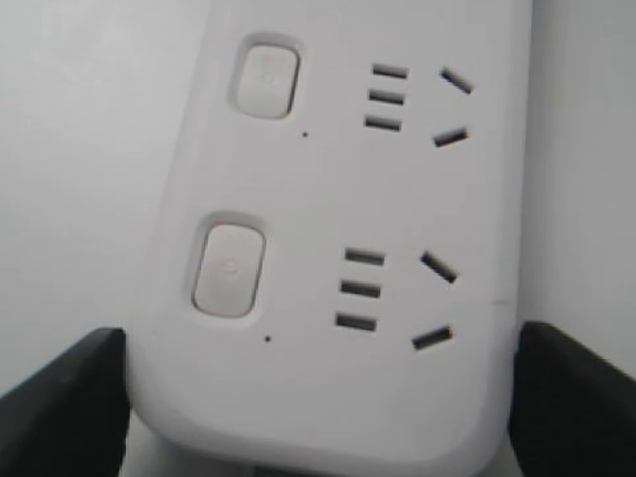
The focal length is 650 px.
Estimate depth: pixel (414,337). Give it in millimetres. -> 117
Pixel (510,229) is how far from pixel (497,371)? Give it in millimetres. -> 38
Of the two, pixel (506,317) and pixel (21,133), which one is farther back? -> pixel (21,133)
